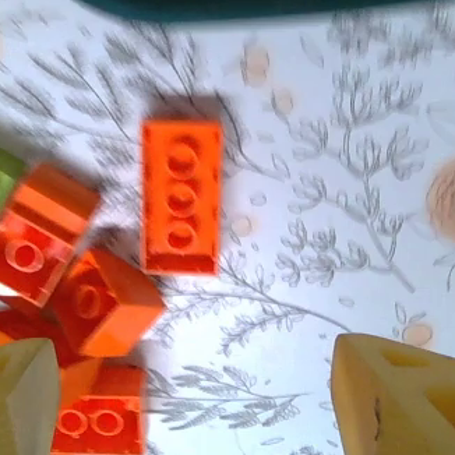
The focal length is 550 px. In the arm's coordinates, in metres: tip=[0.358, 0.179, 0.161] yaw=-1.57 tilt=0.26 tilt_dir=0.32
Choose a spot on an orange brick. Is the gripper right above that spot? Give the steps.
Orange brick: at (182, 196)
Going straight down, the gripper lands at: (217, 182)
Error right in the picture ≈ -0.014 m
Error up in the picture ≈ -0.006 m
Picture right, in the arm's axes = (cos(yaw), sin(yaw)) = (cos(-1.57), sin(-1.57)) = (0.001, -1.000)
Picture up, in the arm's axes = (-sin(yaw), cos(yaw)) = (1.000, 0.001)
Move = error right × picture right + error up × picture up = -0.014 × (0.001, -1.000) + (-0.006) × (1.000, 0.001) = (-0.006, 0.014) m
Goal = tip + move = (0.358, 0.179) + (-0.006, 0.014) = (0.352, 0.193) m
Distance to move = √((-0.006)² + 0.014²) = 0.015 m
Lined up (within 0.02 m)? 0.015 < 0.02, so yes
